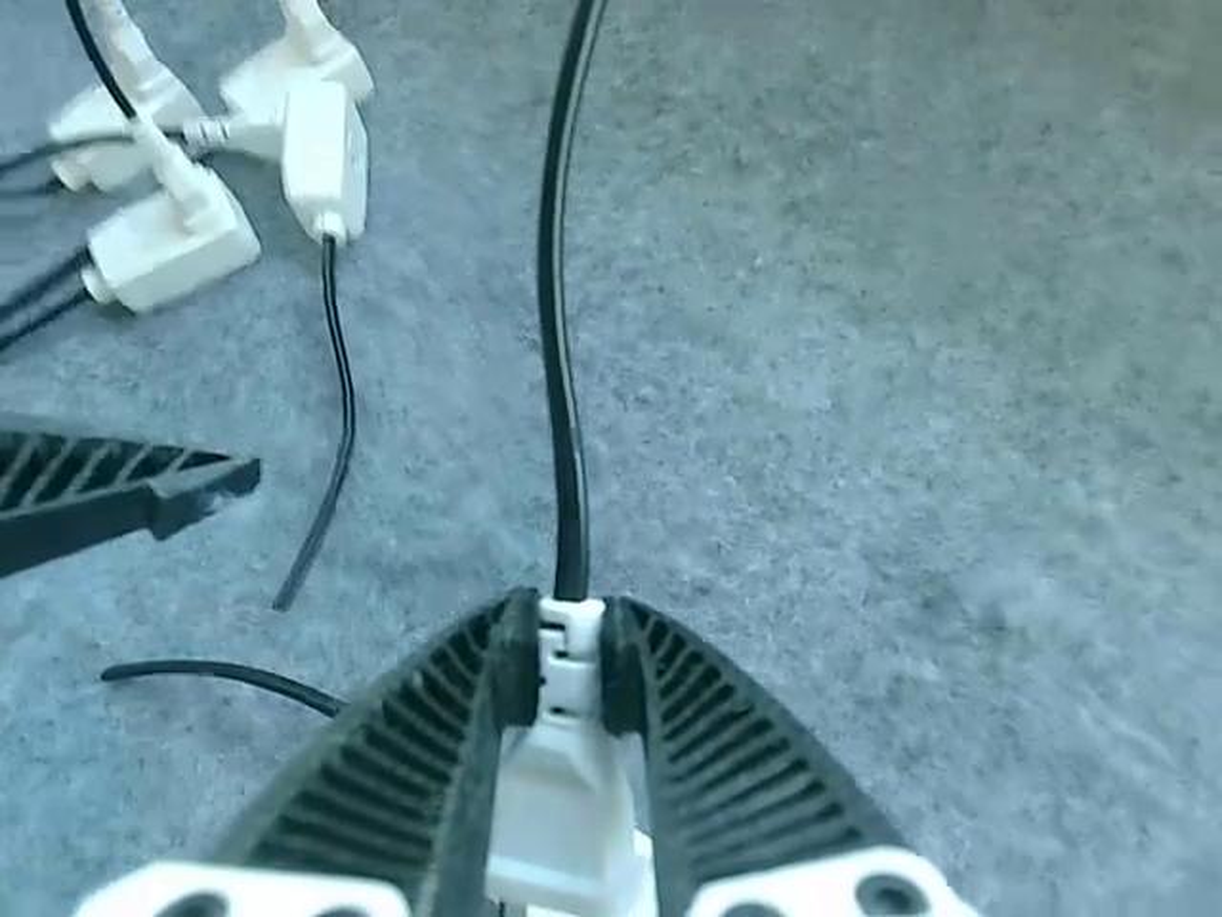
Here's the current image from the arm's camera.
Jaw opening for the connector at (325, 163)? Roughly is fine.
3 centimeters
What distance separates the white two-prong plug at (184, 237) from the camera? Roughly is fine.
28 centimeters
